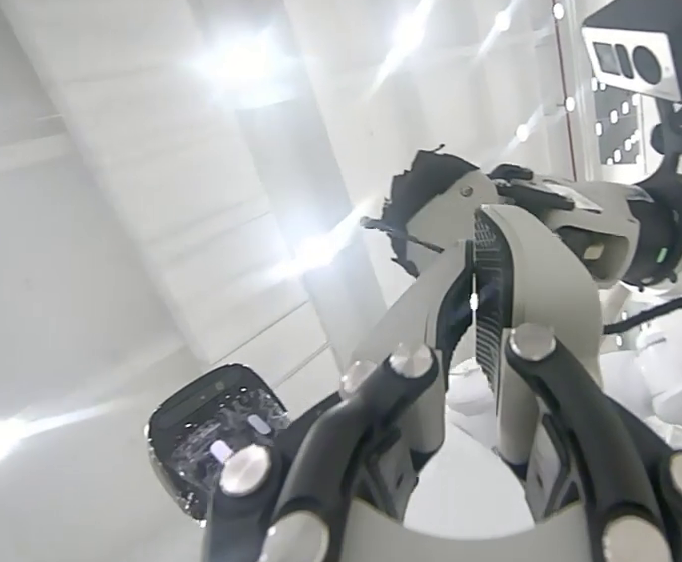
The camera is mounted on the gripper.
From the lens, the spot at pixel column 191, row 287 is about 11.2 feet away.
The distance between the lens and the strap @ column 397, row 229 is 0.7 feet.
Straight-line distance, the spot at pixel column 94, row 35 to the strap @ column 397, row 229: 10.6 feet.
